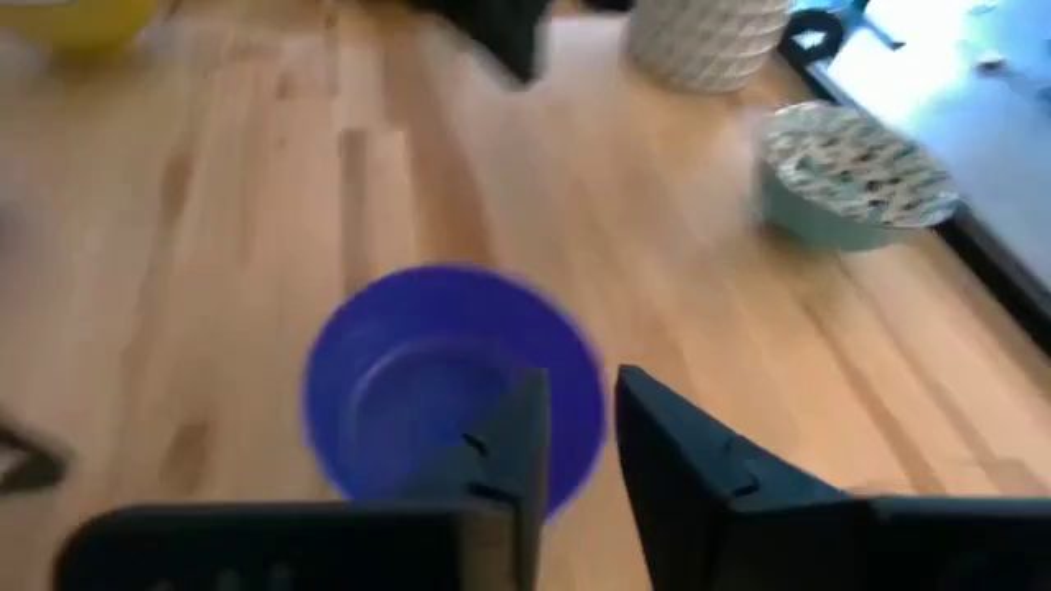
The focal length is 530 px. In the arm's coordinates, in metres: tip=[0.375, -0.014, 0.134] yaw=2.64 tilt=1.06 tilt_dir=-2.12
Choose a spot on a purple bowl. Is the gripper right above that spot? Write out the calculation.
Purple bowl: pixel (444, 394)
Where the gripper would land: (532, 566)
Error right in the image ~ -0.044 m
Error up in the image ~ 0.072 m
Image right, in the arm's axes = (cos(yaw), sin(yaw)) = (cos(2.64), sin(2.64)) = (-0.877, 0.481)
Image up, in the arm's axes = (-sin(yaw), cos(yaw)) = (-0.481, -0.877)
Move = error right * image right + error up * image up = -0.044 * (-0.877, 0.481) + 0.072 * (-0.481, -0.877) = (0.004, -0.084) m
Goal = tip + move = (0.375, -0.014) + (0.004, -0.084) = (0.379, -0.098) m
Length of the move = sqrt(0.004**2 + (-0.084)**2) = 0.084 m
Lined up (within 0.02 m)? 0.084 >= 0.02, so no
